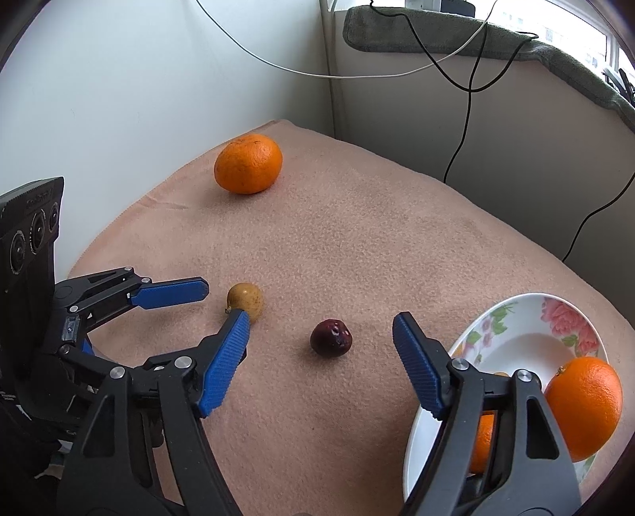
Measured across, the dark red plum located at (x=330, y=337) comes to 2.5cm.
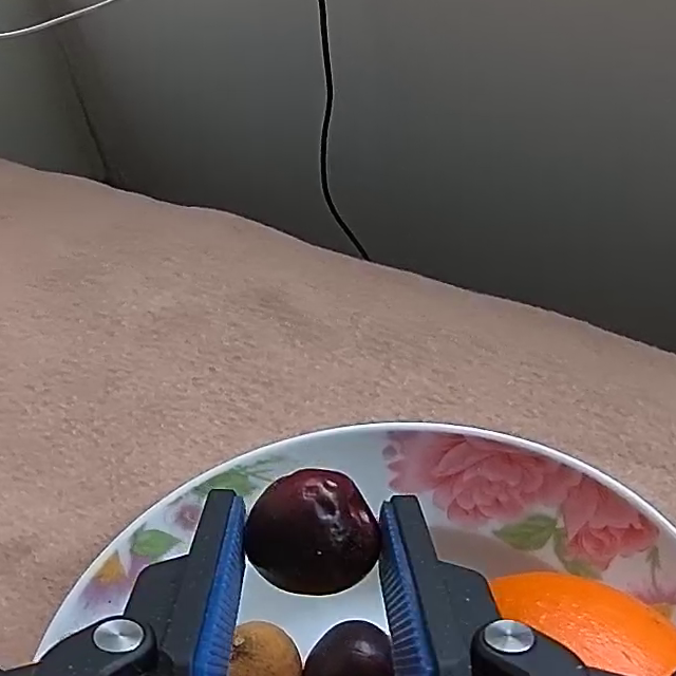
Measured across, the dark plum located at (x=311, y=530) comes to 2.4cm.
